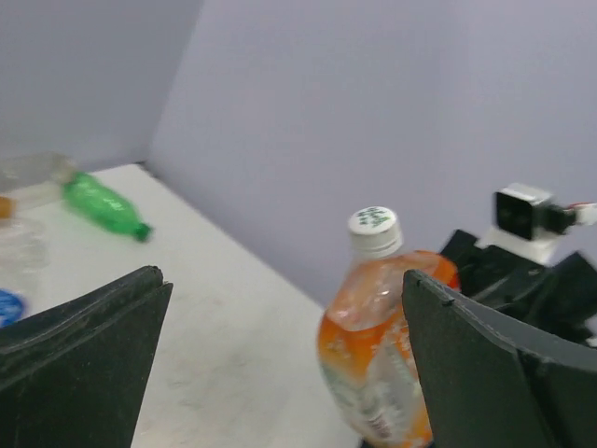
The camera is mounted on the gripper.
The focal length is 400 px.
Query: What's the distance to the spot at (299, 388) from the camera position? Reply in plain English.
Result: It's 644 millimeters away.
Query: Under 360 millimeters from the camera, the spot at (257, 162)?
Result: nope
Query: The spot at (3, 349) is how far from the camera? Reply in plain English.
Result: Close to 72 millimeters.
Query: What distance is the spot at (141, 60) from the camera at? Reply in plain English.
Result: Roughly 748 millimeters from the viewpoint.
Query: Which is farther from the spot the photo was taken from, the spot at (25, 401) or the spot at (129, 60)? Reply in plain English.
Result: The spot at (129, 60) sits farther back.
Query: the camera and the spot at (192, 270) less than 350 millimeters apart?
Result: nope
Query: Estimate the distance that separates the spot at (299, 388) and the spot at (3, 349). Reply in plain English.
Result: I get 624 millimeters.
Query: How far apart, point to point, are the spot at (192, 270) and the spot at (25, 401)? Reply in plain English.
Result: Roughly 682 millimeters in a straight line.
